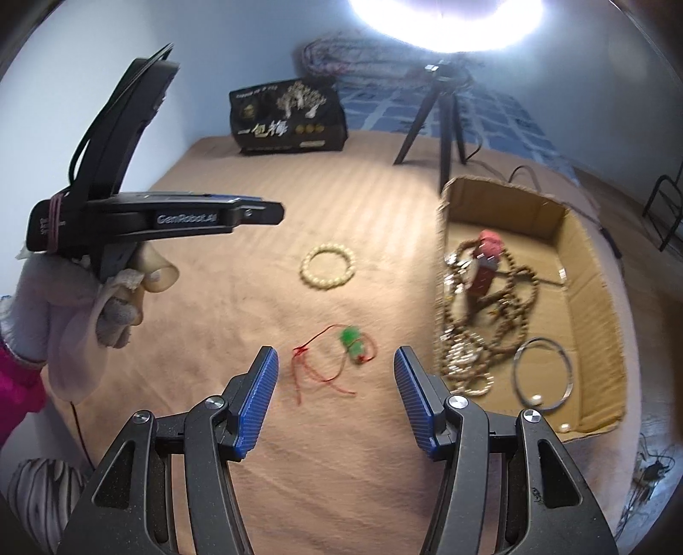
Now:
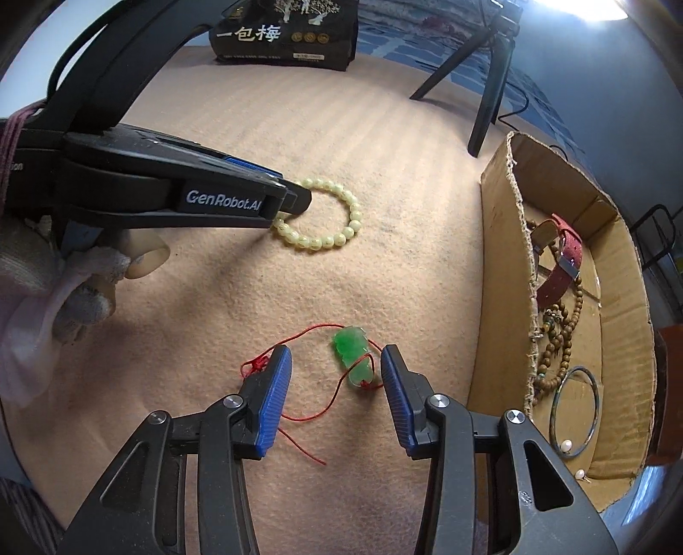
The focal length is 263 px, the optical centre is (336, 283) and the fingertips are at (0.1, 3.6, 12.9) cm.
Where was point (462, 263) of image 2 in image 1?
[426, 281]
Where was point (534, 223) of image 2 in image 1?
[472, 240]
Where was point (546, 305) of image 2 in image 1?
[481, 294]
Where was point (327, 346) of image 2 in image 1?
[338, 339]
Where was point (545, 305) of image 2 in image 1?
[481, 295]
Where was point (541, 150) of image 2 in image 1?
[479, 184]
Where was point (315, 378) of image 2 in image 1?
[332, 357]
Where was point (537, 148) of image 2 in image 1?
[475, 184]
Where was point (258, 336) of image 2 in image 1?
[297, 337]
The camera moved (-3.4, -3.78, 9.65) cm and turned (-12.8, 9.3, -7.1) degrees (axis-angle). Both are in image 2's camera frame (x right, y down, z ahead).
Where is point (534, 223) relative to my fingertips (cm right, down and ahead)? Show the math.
Same point in image 1: (472, 240)
Lens distortion: too large to triangulate
Depth by eye ≈ 17.4 cm
Right of the camera ≈ 17.0 cm
Down from the camera ≈ -5.2 cm
From the fingertips = (right, down, depth) − fingertips = (17.0, -5.2, 17.4) − (0.1, 3.6, 12.9) = (16.9, -8.8, 4.5) cm
Between the fingers? no
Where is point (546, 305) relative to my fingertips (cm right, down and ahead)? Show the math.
Same point in image 1: (481, 294)
Lens distortion: too large to triangulate
Depth by eye ≈ 12.1 cm
Right of the camera ≈ 12.7 cm
Down from the camera ≈ 1.3 cm
From the fingertips = (right, down, depth) − fingertips = (12.7, 1.3, 12.1) − (0.1, 3.6, 12.9) = (12.6, -2.3, -0.8) cm
Between the fingers? no
